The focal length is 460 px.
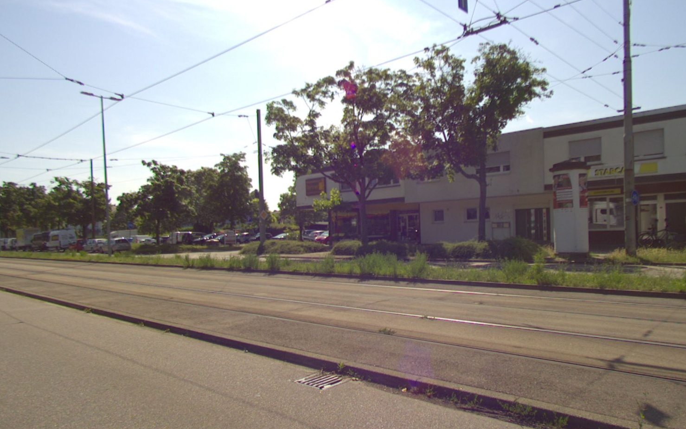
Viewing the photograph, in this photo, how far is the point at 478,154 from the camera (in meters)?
22.1

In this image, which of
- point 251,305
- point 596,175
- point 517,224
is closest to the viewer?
point 251,305

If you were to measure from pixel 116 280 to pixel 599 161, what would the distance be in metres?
24.4

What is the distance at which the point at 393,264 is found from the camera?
13.6 metres

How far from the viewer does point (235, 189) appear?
49.6m

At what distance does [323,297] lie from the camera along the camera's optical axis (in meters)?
10.6

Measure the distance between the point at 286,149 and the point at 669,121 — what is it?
20.2 meters

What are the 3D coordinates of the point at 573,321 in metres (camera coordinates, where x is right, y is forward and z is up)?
(3.54, 6.94, -1.59)

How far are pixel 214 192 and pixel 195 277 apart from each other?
31.8m

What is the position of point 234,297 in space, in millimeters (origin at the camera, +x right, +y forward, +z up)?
(-2630, 11316, -1971)

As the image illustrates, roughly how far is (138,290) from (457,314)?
983cm

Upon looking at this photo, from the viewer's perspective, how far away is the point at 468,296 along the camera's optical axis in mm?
9894

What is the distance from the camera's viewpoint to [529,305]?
28.0 ft

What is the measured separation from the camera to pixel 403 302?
9366mm

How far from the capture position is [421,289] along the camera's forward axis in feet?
37.8

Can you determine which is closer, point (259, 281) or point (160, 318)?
point (160, 318)

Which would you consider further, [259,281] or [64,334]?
[259,281]

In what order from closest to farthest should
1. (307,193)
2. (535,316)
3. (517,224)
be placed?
(535,316) < (517,224) < (307,193)

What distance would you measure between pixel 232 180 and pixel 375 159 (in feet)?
87.8

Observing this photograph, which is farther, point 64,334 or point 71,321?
point 71,321

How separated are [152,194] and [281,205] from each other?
23092mm

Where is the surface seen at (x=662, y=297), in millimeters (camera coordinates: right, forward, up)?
(6084, 8558, -1534)

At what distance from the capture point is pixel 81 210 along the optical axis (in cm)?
6111
